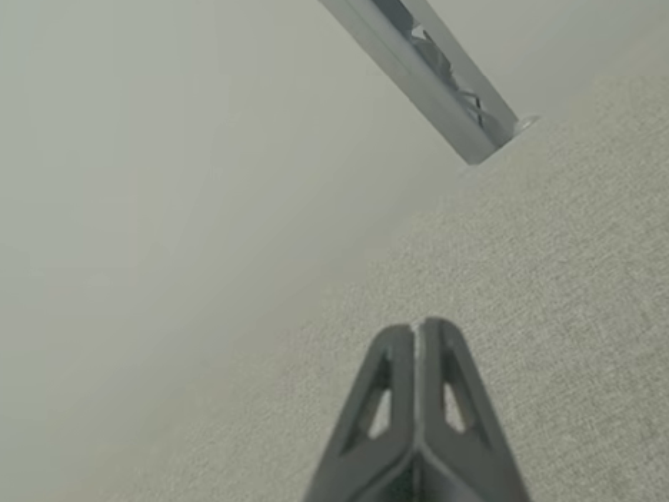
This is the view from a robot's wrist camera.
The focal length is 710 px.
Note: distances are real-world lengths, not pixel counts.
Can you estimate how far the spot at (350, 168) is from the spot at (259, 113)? 0.106 m.
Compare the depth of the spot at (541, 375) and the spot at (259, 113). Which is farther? The spot at (259, 113).
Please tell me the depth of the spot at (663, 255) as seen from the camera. 0.243 m.
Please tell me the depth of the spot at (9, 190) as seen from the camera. 0.769 m.
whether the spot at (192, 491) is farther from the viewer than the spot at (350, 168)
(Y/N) N.
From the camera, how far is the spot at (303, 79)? 0.696 m.
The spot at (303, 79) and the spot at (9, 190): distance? 0.331 m.
